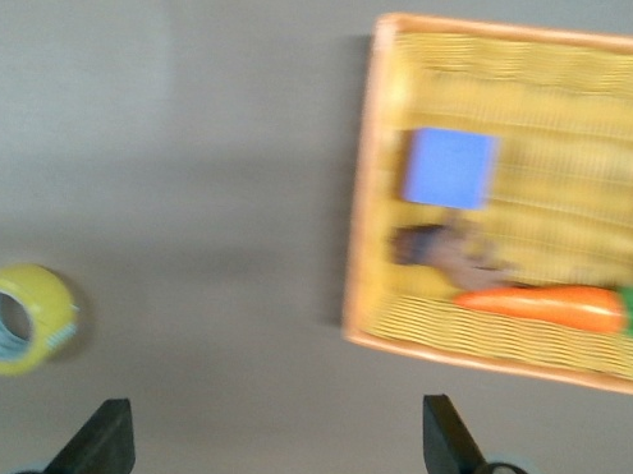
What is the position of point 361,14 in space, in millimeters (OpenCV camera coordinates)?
(41, -204, 447)

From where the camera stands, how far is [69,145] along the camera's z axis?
50.5cm

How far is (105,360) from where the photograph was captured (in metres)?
0.549

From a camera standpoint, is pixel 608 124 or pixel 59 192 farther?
pixel 59 192

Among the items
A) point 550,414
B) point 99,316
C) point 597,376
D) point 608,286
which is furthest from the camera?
point 99,316

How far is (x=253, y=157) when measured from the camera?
0.485m

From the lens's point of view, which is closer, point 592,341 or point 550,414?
point 592,341

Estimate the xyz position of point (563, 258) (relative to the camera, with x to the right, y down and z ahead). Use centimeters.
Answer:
(23.4, 2.0, 47.0)

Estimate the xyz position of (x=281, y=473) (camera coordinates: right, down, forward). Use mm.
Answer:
(-39, 262, 551)

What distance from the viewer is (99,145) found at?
1.646ft

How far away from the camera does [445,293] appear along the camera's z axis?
0.483 m

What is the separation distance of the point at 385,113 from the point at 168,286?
0.290 meters

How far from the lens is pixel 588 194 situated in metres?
0.455

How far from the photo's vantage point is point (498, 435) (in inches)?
20.26

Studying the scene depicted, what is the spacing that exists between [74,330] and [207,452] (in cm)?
20.2

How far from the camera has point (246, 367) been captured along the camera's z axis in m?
0.531

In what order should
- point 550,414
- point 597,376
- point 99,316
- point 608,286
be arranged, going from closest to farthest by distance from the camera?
point 597,376 < point 608,286 < point 550,414 < point 99,316

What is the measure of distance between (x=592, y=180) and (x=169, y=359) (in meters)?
0.461

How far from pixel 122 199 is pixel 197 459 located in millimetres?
301

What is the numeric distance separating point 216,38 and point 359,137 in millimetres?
166

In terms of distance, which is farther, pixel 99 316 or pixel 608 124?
pixel 99 316

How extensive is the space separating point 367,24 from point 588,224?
27.6cm

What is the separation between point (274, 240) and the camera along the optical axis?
499 mm
